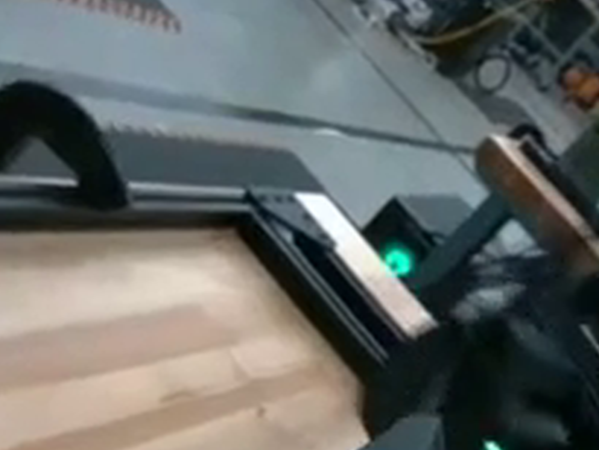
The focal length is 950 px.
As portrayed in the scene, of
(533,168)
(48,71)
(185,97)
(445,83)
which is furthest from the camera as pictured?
(445,83)

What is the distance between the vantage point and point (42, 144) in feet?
2.054

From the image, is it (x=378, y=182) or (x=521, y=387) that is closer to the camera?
(x=521, y=387)

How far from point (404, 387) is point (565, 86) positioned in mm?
5225

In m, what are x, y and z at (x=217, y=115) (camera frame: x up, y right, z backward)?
(0.358, -0.246, -3.353)

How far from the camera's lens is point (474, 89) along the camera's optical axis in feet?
18.445

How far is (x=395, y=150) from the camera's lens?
441.2 cm

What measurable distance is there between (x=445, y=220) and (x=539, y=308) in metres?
1.941

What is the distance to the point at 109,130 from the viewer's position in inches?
109.62

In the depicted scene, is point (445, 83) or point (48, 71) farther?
point (445, 83)

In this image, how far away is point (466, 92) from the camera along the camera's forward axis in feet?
18.835

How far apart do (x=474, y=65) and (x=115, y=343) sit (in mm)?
5252

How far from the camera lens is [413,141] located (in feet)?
15.467

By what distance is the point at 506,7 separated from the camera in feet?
17.798

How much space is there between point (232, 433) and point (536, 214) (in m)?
1.220

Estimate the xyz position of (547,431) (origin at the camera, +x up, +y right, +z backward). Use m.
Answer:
(-0.084, 0.099, -0.371)

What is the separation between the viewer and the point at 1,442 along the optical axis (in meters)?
0.445

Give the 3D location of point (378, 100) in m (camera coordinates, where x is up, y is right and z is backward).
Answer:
(0.608, 0.401, -4.770)

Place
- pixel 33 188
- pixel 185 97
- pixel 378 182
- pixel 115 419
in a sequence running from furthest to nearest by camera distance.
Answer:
pixel 378 182
pixel 185 97
pixel 33 188
pixel 115 419

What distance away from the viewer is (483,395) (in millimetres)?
352

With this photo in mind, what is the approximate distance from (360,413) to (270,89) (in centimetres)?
328.7

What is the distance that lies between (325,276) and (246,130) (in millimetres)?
2719
